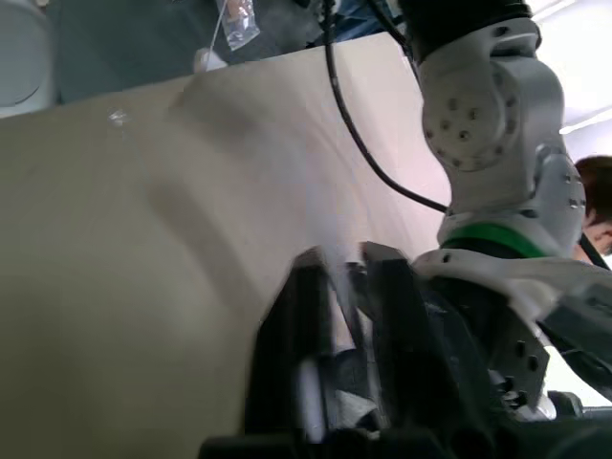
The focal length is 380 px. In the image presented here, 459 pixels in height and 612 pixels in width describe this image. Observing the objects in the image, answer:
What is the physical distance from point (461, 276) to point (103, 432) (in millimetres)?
130

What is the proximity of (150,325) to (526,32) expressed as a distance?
20.1 cm

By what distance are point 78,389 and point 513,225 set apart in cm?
17.4

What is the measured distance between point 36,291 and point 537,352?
16.7 centimetres

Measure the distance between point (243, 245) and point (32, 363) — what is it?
0.083 meters

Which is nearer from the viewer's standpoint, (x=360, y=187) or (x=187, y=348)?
(x=187, y=348)

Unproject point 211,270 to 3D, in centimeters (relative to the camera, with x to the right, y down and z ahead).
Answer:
(-3.5, 1.4, 13.8)

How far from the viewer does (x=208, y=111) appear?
16.4cm

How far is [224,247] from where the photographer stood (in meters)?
0.147

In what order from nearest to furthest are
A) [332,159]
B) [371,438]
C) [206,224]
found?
[371,438] < [206,224] < [332,159]

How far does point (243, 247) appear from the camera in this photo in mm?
156

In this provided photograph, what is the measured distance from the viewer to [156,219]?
12.4 cm

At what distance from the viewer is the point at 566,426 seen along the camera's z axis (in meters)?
0.058

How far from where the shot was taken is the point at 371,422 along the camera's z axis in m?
0.096

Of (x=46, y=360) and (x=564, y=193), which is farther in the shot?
(x=564, y=193)

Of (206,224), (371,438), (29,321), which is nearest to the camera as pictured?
(371,438)

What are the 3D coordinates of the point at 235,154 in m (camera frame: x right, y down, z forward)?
(-0.033, -0.036, 0.172)

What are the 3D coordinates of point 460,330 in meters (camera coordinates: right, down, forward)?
(0.029, 0.018, 0.069)

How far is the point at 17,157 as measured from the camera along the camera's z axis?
9.6cm

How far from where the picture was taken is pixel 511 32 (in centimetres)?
16.8

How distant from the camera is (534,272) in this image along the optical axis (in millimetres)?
145

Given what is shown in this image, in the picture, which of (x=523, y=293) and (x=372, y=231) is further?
(x=372, y=231)

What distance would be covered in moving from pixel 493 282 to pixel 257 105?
0.145m
